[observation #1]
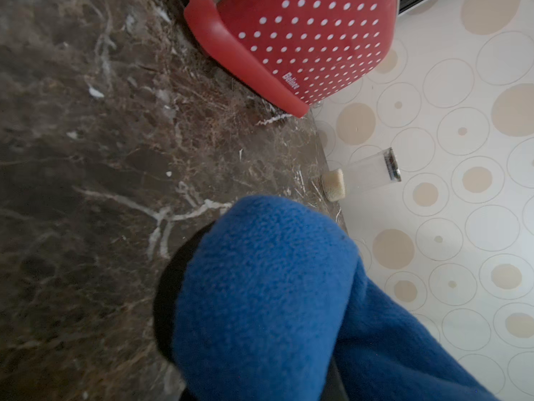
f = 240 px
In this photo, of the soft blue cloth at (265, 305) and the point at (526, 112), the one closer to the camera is the soft blue cloth at (265, 305).
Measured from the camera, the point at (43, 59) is 0.131 metres away.
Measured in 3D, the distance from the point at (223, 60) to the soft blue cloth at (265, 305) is 0.249 metres.
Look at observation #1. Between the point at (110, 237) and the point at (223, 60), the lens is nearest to the point at (110, 237).
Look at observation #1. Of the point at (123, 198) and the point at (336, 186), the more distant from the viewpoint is the point at (336, 186).
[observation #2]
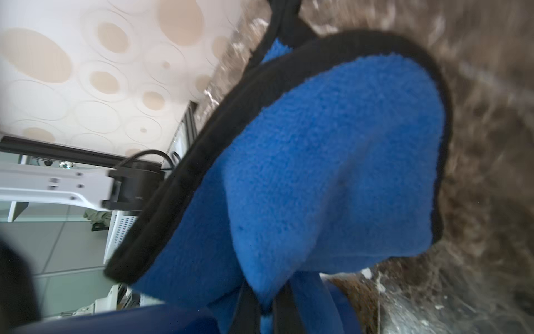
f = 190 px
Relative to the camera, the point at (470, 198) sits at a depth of 0.118 metres.
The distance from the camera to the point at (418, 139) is 0.067 metres.
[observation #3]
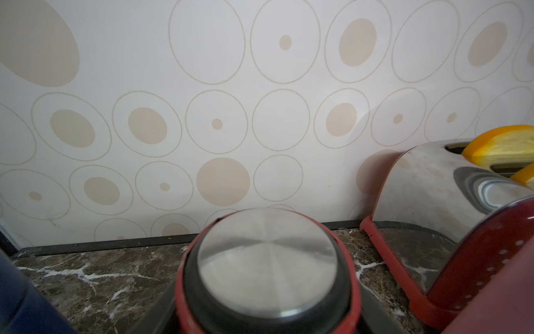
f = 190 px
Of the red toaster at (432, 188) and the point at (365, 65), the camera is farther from the point at (365, 65).
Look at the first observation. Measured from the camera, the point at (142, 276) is 0.141 metres away.
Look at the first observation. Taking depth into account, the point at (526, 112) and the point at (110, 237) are 0.756 metres apart.
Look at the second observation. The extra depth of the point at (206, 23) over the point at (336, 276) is 0.300 metres.
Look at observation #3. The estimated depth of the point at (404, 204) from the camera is 0.286 metres.
